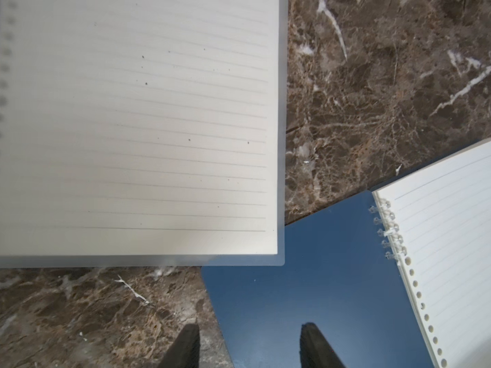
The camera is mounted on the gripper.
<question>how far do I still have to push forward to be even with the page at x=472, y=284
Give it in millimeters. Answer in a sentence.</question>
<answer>The remaining forward travel before the fingers are even with the page at x=472, y=284 is 99mm.</answer>
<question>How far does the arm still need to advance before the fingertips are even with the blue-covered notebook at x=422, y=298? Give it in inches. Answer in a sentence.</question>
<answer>For the fingertips to be even with the blue-covered notebook at x=422, y=298, the arm must advance 3.2in.</answer>
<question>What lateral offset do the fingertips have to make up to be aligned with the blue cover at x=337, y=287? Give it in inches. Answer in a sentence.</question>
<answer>The TCP must translate sideways to align with the blue cover at x=337, y=287, by 2.7in to the right.</answer>
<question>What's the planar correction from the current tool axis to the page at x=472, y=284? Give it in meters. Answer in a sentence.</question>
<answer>It's 0.209m to the right and 0.071m down in the gripper's frame.</answer>
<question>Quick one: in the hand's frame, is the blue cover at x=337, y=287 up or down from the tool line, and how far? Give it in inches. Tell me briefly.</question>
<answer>Move the gripper 1.9in down.</answer>
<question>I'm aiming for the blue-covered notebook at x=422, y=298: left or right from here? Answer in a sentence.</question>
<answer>To center on the blue-covered notebook at x=422, y=298, the arm must translate right.</answer>
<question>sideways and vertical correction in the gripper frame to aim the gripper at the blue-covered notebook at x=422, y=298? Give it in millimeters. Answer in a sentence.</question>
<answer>It's 150mm to the right and 70mm down in the gripper's frame.</answer>
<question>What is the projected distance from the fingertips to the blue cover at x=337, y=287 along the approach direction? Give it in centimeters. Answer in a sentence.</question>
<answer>Along the tool axis, the blue cover at x=337, y=287 sits beyond the tool tip by 7.3cm.</answer>
